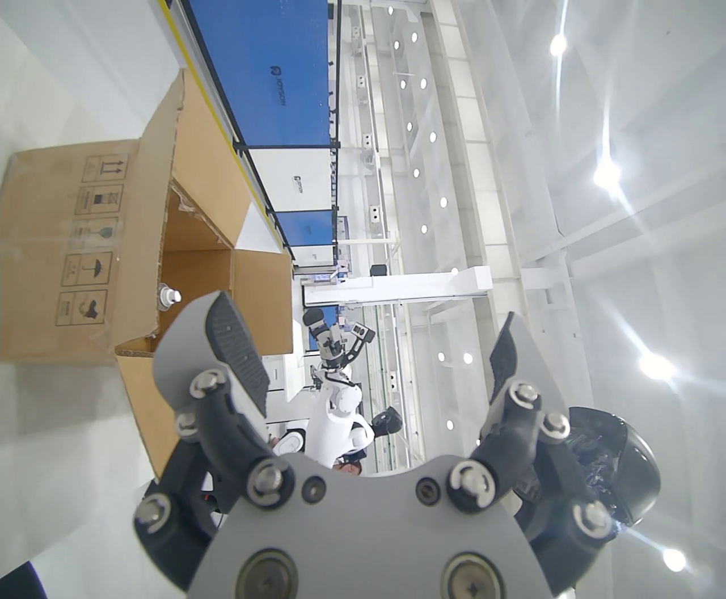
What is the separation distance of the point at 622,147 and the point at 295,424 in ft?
16.81

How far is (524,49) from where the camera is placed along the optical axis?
448.1cm

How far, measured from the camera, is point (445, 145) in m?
6.24

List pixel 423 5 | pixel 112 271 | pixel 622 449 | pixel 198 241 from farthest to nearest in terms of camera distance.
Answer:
1. pixel 423 5
2. pixel 198 241
3. pixel 622 449
4. pixel 112 271

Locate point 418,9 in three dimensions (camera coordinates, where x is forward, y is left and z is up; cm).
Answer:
(641.2, -118.5, 738.7)

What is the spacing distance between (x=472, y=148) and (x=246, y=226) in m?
4.81

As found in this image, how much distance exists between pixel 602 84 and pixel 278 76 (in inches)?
170.24

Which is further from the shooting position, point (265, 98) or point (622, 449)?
point (265, 98)

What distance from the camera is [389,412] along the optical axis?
2198 millimetres

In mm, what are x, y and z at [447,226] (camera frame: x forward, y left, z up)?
(6266, -1766, 1693)

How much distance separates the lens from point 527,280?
4936 millimetres

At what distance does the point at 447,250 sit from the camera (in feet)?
20.71

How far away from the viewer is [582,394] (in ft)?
13.79

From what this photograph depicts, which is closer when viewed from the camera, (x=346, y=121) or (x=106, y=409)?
(x=106, y=409)

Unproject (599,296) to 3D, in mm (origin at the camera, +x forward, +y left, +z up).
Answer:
(3899, -3386, 32)

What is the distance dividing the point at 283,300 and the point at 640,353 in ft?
15.74

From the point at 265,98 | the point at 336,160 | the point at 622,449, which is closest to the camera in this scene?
the point at 622,449

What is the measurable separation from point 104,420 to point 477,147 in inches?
261.65

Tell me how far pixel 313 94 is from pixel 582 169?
400.9cm

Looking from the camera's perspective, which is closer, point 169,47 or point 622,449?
point 622,449

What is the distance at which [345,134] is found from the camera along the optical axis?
7.03 m

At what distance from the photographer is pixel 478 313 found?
19.049 ft

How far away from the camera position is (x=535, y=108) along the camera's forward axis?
4487 mm
